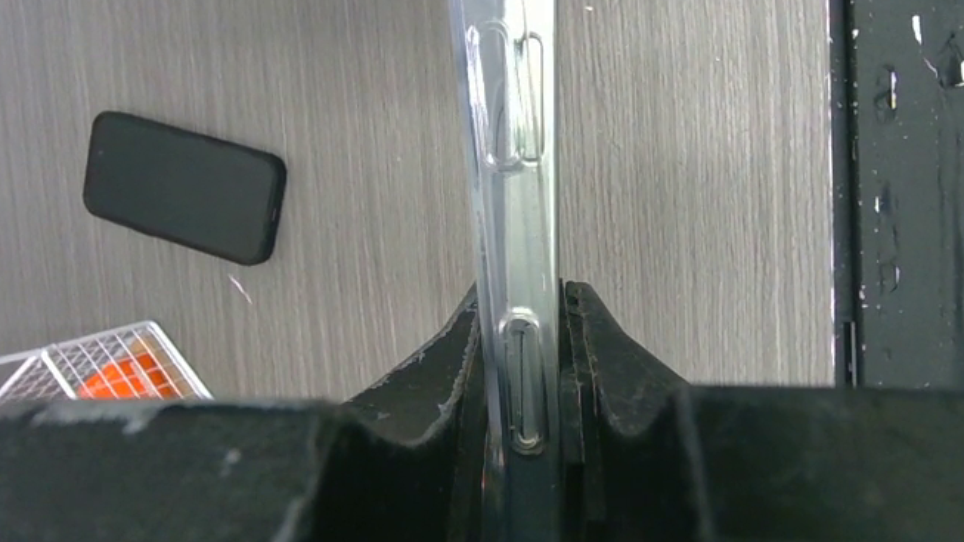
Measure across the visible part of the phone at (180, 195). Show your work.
True size ≈ 7.6 cm
Opposite edges: (168, 239), (198, 133)
Size in pixels = sqrt((198 - 168)^2 + (239 - 133)^2) = 110 px
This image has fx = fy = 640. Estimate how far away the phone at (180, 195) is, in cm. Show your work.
Distance from the camera = focal length * true size / size in pixels = 640 * 7.6 / 110 = 44.2 cm
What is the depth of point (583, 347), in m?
0.10
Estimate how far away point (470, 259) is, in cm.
38.9
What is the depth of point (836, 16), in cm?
33.6
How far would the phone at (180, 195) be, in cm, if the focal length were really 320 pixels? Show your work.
Distance from the camera = focal length * true size / size in pixels = 320 * 7.6 / 110 = 22.1 cm
